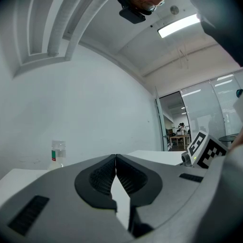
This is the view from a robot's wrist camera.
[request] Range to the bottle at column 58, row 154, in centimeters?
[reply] 14.1 cm.
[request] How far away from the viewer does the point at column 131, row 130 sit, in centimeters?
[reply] 117.8 cm.
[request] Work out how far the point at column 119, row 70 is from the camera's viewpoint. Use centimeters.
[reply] 131.7 cm.
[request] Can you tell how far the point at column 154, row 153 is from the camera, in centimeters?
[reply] 71.7 cm.
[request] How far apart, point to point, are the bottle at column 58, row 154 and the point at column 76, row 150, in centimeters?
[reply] 49.7 cm.
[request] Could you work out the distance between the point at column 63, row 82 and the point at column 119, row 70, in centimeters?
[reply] 116.4 cm.
